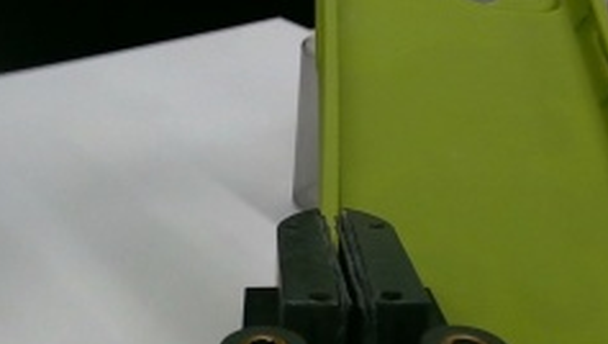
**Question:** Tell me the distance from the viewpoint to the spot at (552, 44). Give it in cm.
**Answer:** 17.2 centimeters

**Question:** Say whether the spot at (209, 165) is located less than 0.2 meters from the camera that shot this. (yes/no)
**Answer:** no

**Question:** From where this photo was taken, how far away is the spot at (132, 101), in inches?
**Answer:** 17.9 inches

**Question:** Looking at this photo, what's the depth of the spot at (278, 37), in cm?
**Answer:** 61.7 centimeters

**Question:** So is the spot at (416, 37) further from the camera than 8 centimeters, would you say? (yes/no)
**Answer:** yes

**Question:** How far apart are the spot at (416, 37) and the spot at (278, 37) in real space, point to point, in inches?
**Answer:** 18.4 inches

